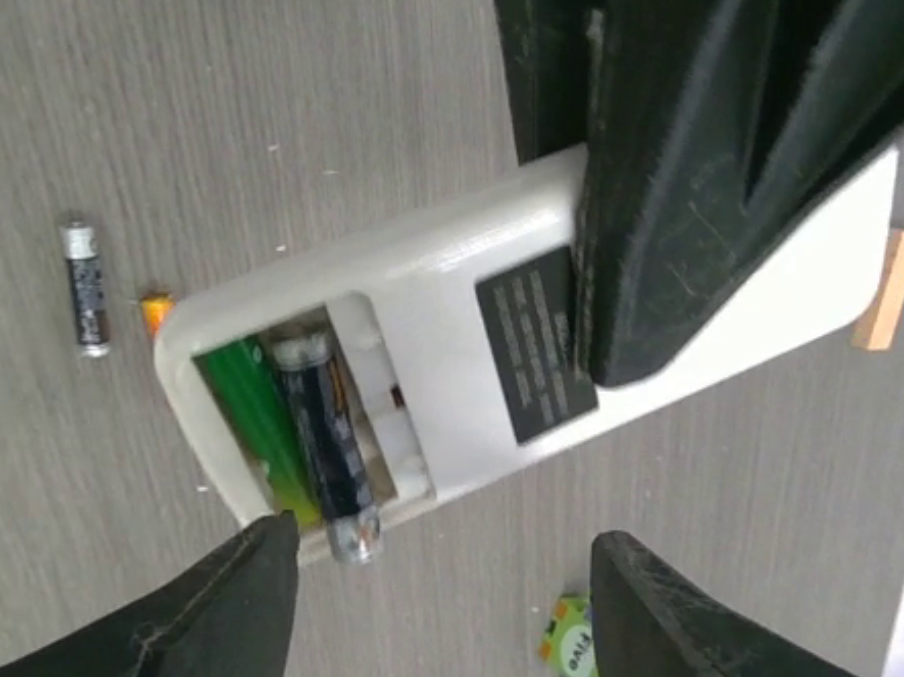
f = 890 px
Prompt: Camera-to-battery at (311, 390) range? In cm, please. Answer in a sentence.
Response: The battery at (311, 390) sits about 13.9 cm away.

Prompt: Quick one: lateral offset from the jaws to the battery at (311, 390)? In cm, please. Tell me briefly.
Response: 2.0 cm left.

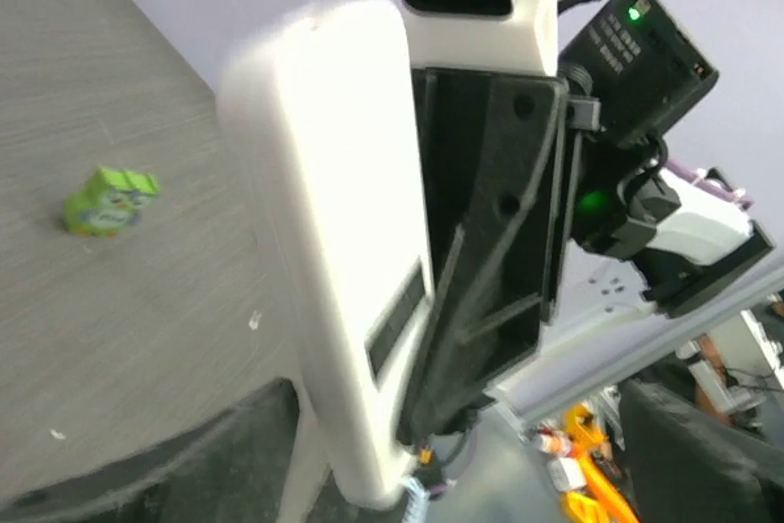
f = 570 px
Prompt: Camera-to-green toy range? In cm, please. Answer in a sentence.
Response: The green toy sits about 45.9 cm away.

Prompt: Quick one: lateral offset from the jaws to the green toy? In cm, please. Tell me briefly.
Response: 30.1 cm left.

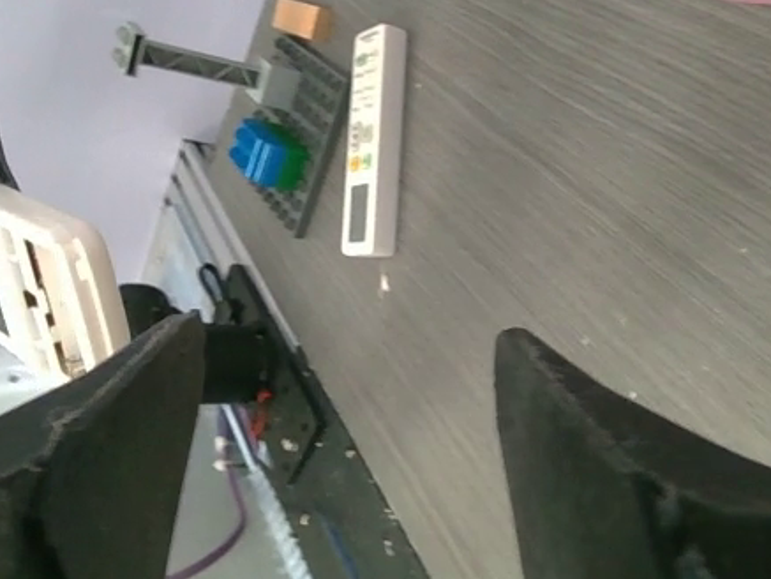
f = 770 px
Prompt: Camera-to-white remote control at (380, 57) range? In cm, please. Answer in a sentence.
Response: The white remote control at (380, 57) sits about 48.4 cm away.

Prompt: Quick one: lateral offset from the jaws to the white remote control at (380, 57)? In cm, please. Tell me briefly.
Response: 1.4 cm right.

